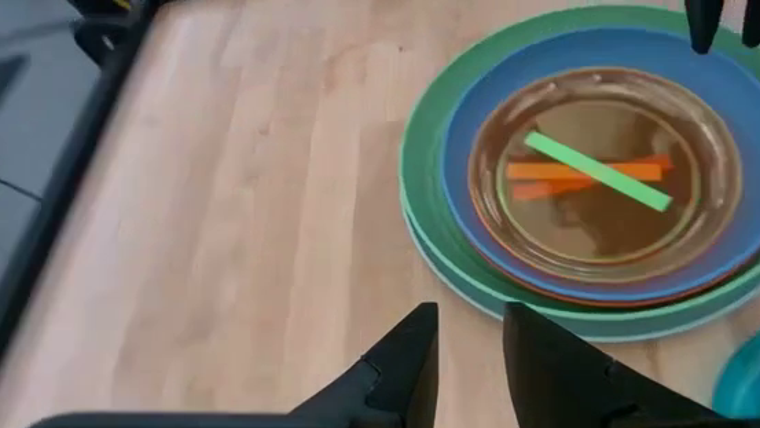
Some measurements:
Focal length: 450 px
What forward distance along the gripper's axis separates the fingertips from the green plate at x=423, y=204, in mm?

186

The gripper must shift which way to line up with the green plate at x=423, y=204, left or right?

left

